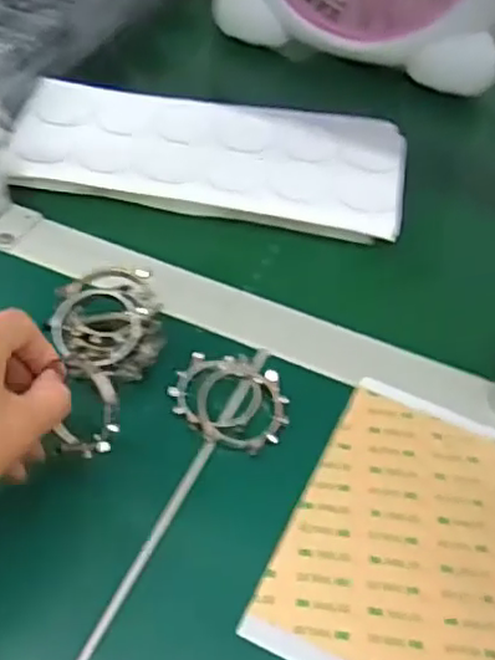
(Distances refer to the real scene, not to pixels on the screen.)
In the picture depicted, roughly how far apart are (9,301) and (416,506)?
28.5 centimetres

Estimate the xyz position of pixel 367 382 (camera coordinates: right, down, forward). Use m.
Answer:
(0.070, 0.031, 0.436)

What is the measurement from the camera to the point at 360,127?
576mm

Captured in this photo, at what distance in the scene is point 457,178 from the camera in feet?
2.475

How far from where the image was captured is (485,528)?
37.7cm

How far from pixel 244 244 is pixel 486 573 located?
0.901ft

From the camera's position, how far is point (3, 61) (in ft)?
1.942

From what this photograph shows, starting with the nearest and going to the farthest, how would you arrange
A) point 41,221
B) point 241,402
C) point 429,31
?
point 241,402 → point 41,221 → point 429,31

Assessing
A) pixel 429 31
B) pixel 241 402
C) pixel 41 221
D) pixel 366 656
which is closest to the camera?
pixel 366 656

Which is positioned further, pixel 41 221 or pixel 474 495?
pixel 41 221

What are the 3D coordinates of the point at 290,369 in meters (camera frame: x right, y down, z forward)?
(0.025, 0.024, 0.441)

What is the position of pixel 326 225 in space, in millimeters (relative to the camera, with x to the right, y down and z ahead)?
(55, -72, 522)

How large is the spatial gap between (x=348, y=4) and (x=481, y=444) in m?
0.458

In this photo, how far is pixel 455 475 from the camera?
15.67 inches

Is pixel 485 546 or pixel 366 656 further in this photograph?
pixel 485 546

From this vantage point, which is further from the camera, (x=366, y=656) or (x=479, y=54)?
(x=479, y=54)

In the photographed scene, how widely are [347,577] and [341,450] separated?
73 mm

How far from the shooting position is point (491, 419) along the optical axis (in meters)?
0.422

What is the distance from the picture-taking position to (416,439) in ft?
1.344

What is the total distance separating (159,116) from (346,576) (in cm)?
38.2

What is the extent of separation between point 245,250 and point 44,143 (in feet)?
0.567

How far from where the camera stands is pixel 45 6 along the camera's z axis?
0.658m

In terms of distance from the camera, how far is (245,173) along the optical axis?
0.544 meters
